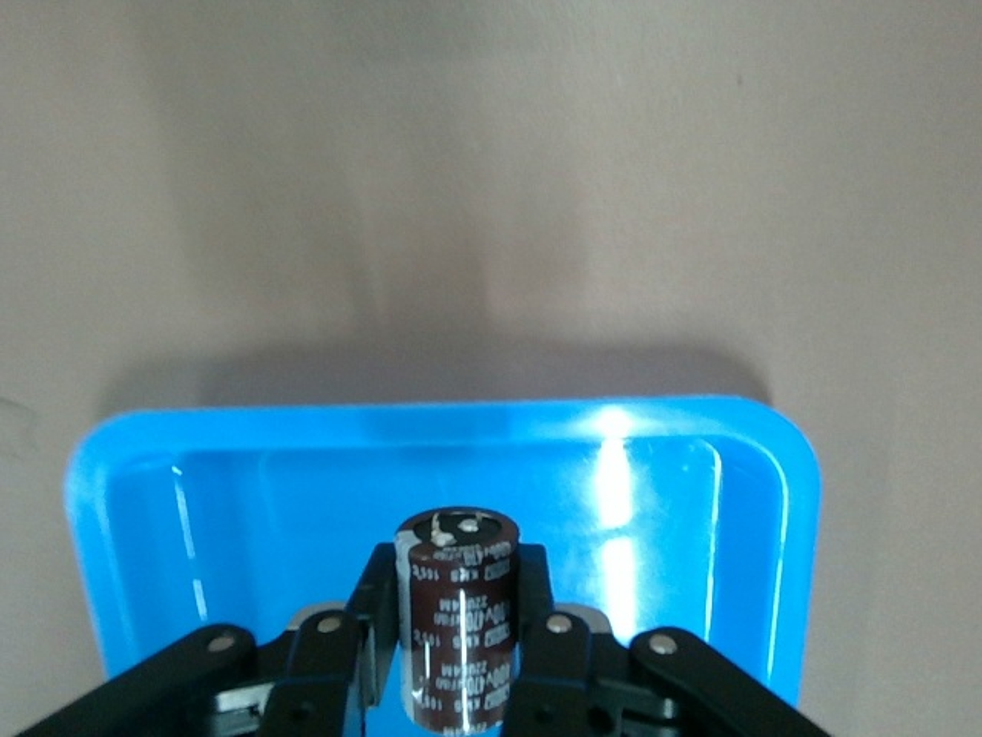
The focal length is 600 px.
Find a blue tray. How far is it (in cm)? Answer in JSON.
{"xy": [672, 507], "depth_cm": 23.3}
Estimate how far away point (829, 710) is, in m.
0.260
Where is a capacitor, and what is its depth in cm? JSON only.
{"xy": [454, 553], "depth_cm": 13.1}
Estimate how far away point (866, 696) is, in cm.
25.8
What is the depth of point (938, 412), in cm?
22.4
